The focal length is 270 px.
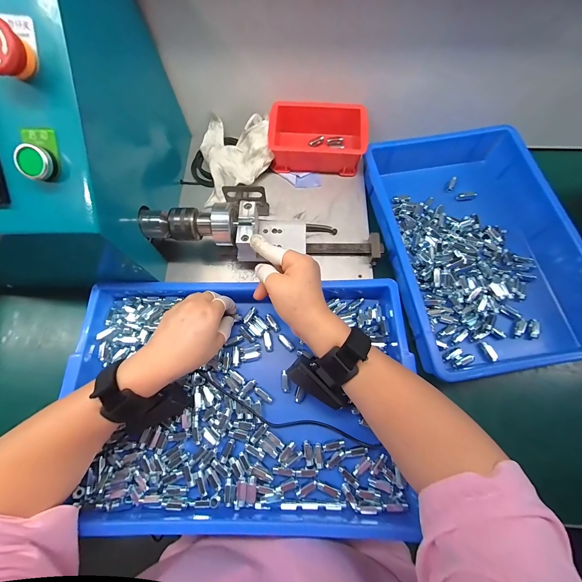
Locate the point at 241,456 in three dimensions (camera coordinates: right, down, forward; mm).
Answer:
(-61, 204, 330)

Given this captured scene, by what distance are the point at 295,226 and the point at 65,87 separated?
0.267m

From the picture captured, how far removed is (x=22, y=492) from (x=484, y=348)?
21.27 inches

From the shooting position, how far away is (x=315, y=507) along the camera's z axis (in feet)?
1.007

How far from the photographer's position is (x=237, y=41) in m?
0.403

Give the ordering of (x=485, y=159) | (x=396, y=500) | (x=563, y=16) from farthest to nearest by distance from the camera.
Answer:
(x=485, y=159)
(x=563, y=16)
(x=396, y=500)

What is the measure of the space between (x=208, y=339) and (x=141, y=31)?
412mm

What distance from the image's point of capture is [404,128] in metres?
0.494

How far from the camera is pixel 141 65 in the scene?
39.4 centimetres

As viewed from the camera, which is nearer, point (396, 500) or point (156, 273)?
point (396, 500)

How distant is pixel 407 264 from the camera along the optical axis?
0.368 metres

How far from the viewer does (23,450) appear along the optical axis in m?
0.252

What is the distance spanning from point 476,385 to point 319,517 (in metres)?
0.264

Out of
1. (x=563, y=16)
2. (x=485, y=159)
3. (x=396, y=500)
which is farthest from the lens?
(x=485, y=159)

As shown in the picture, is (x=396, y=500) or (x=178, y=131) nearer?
(x=396, y=500)

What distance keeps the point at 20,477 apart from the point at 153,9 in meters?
0.544

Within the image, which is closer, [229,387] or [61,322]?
[229,387]

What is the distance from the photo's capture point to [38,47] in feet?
0.757

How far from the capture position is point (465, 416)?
262 mm

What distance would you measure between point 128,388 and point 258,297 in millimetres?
163

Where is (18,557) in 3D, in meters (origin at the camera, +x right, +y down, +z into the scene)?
(-0.225, 0.220, 0.217)

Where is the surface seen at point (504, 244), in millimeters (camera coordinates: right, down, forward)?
(338, -74, 440)

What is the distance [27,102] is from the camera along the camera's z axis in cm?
24.3
